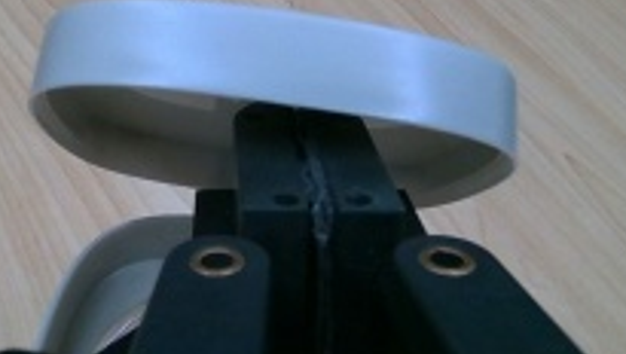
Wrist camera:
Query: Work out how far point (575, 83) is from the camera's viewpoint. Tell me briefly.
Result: I'd say 364 mm.
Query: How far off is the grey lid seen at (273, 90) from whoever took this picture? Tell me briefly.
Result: 81 mm or so.
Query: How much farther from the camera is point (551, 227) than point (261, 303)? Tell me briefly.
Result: About 239 mm further away.
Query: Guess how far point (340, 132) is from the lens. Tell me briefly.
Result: The depth is 97 mm.
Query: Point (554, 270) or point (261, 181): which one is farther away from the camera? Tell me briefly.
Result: Looks like point (554, 270).
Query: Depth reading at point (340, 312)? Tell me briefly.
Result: 80 mm, roughly.
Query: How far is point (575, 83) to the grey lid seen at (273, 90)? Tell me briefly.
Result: About 319 mm apart.
